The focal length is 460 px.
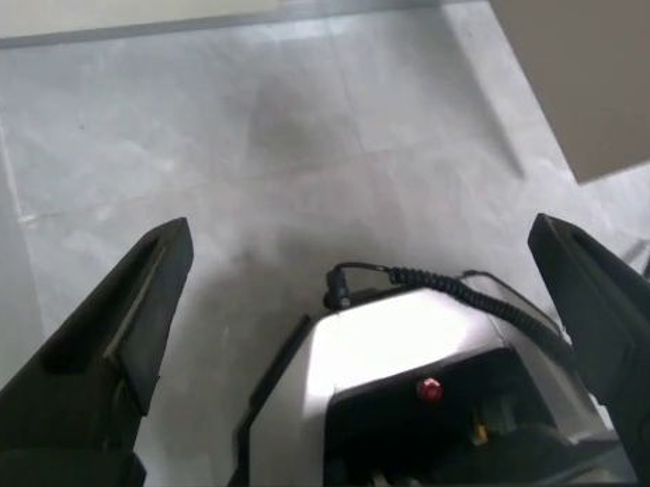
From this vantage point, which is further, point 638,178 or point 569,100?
point 638,178

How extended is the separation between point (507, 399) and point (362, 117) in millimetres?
533

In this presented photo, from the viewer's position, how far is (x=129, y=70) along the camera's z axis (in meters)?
0.752

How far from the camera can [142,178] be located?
73.9 cm

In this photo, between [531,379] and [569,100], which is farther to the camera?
[569,100]

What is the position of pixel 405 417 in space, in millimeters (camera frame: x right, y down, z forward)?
(92, 203, 532)

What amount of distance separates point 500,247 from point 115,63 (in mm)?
750

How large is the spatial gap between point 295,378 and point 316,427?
59 mm

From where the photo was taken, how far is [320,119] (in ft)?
2.714

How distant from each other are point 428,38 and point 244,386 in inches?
28.88

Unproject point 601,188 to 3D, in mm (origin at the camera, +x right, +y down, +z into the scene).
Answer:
(585, -116, 968)

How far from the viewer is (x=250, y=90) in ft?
2.628

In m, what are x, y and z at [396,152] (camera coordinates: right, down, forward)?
(0.131, -0.169, 0.854)

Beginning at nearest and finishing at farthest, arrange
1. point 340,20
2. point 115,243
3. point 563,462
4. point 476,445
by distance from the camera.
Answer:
point 563,462
point 476,445
point 115,243
point 340,20

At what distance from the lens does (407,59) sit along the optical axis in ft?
2.909

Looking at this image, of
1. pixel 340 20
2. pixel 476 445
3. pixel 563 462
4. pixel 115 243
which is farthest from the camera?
pixel 340 20

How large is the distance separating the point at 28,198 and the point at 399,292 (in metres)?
0.568

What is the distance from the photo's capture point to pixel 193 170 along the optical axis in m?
0.760

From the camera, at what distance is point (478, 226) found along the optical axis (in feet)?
2.876

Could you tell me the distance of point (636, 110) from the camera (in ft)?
2.172

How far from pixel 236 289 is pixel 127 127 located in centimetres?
31.5

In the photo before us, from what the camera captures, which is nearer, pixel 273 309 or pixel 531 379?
pixel 531 379

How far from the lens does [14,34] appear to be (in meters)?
0.607
